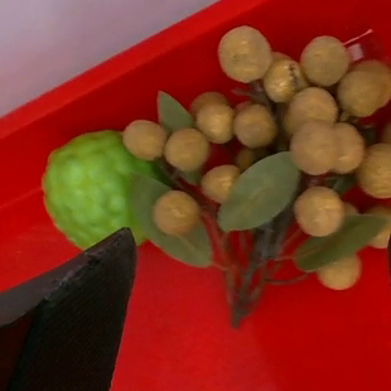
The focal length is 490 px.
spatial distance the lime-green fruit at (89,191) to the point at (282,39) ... 13.7 cm
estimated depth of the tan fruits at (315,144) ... 21.2 cm
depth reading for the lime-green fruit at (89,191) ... 27.9 cm
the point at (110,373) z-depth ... 13.1 cm
